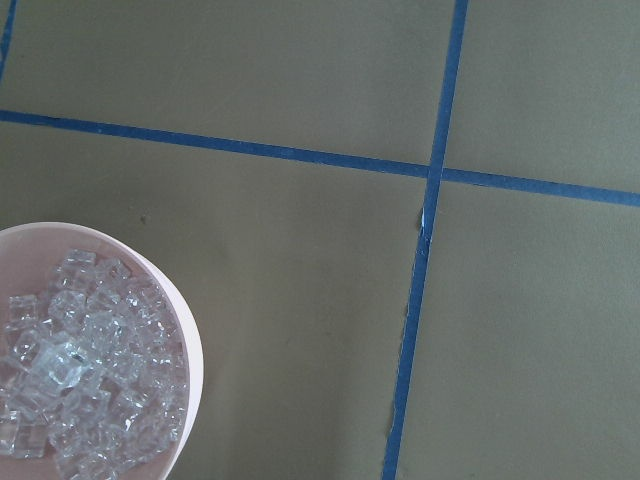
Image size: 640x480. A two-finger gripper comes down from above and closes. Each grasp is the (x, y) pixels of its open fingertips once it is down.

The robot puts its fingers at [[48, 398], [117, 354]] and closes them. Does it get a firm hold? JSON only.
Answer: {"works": true}

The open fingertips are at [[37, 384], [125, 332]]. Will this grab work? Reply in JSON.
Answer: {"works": true}

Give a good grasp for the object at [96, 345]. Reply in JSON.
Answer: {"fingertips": [[66, 328], [100, 388]]}

